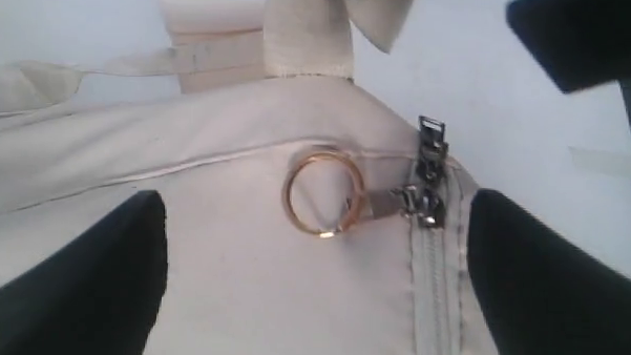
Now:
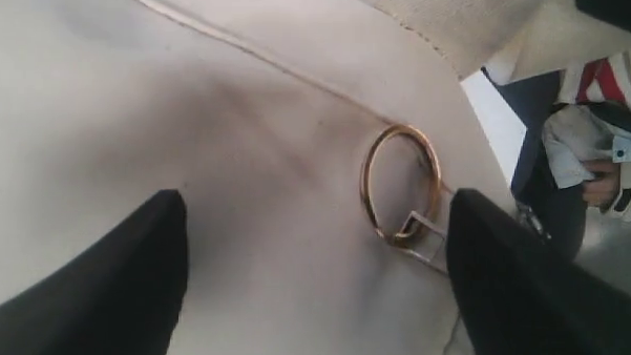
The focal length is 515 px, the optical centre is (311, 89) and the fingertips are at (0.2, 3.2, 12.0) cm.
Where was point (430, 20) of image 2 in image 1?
[298, 63]
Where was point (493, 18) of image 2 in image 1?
[324, 38]
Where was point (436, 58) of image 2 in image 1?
[322, 80]
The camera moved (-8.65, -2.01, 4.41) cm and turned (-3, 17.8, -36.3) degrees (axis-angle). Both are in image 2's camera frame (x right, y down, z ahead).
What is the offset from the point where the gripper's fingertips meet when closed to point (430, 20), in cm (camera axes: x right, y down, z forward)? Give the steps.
Same point in image 1: (298, 63)
Lens distortion: small
Without the rotation = (298, 63) rotated by (3, -17.8, 36.3) degrees = (170, -18)
Parallax in x = 170 − 430 = -260 px
Pixels from centre = 170 − 311 = -141 px
Depth = (focal length × move right − pixels from centre × move ahead) ÷ parallax = (515 × (-8.65) − (-141) × 4.41) ÷ (-260) = (-4454.75 − (-621.81)) ÷ (-260) = -3832.94 ÷ (-260) = 14.7 cm
Right of the camera = (x − centre x) × depth ÷ focal length = (430 − 311) × 14.7 ÷ 515 = 3.4 cm
Down from the camera = (y − centre y) × depth ÷ focal length = (20 − 89) × 14.7 ÷ 515 = -2.0 cm
From the fingertips = (right, down, depth) − fingertips = (3.4, -2.0, 14.7) − (0.2, 3.2, 12.0) = (3.2, -5.2, 2.7) cm
Between the fingers? no
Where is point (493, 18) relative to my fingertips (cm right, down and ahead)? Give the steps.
Same point in image 1: (324, 38)
Lens distortion: small
Without the rotation = (324, 38) rotated by (3, -17.8, 36.3) degrees = (209, -22)
Parallax in x = 209 − 493 = -284 px
Pixels from centre = 209 − 311 = -102 px
Depth = (focal length × move right − pixels from centre × move ahead) ÷ parallax = (515 × (-8.65) − (-102) × 4.41) ÷ (-284) = (-4454.75 − (-449.82)) ÷ (-284) = -4004.93 ÷ (-284) = 14.1 cm
Right of the camera = (x − centre x) × depth ÷ focal length = (493 − 311) × 14.1 ÷ 515 = 5.0 cm
Down from the camera = (y − centre y) × depth ÷ focal length = (18 − 89) × 14.1 ÷ 515 = -1.9 cm
From the fingertips = (right, down, depth) − fingertips = (5.0, -1.9, 14.1) − (0.2, 3.2, 12.0) = (4.8, -5.1, 2.1) cm
Between the fingers? no
